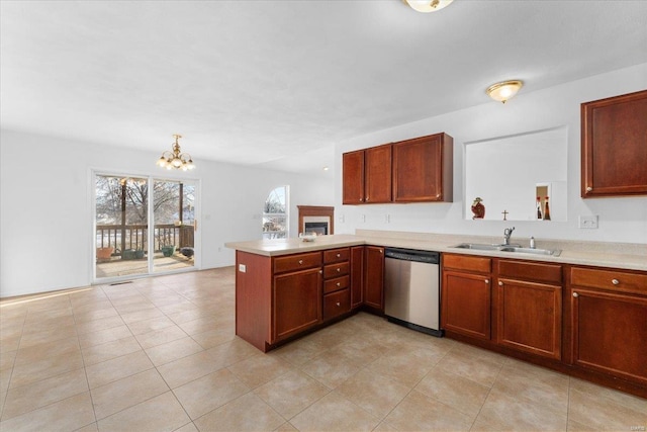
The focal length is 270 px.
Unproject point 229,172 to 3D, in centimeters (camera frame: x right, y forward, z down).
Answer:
(-225, 646, -105)

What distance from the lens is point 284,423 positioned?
1592 mm

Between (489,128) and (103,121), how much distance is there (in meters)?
4.80

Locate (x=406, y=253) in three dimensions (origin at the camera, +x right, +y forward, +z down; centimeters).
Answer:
(89, 287, 40)

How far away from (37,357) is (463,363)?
3619 millimetres

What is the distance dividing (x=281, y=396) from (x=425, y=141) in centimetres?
285

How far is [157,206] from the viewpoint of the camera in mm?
5422

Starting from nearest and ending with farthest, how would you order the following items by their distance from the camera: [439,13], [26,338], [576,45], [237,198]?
[439,13], [576,45], [26,338], [237,198]

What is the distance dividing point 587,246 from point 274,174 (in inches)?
251

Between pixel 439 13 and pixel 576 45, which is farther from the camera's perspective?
pixel 576 45

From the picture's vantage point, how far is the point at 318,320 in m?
2.75

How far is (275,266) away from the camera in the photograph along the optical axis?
7.72 ft

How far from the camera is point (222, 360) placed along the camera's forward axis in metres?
2.28

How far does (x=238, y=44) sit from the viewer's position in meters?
1.95

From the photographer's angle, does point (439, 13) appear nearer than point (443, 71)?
Yes

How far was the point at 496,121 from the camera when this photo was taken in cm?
293

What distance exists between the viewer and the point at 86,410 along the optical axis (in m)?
1.70

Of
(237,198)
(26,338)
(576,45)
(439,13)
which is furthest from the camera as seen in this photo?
(237,198)

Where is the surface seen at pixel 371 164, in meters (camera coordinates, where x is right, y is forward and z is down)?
(0.64, 3.58, -0.69)

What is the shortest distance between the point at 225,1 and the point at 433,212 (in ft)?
9.55

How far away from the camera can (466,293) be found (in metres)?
2.50

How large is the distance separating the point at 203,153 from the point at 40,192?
8.22 ft
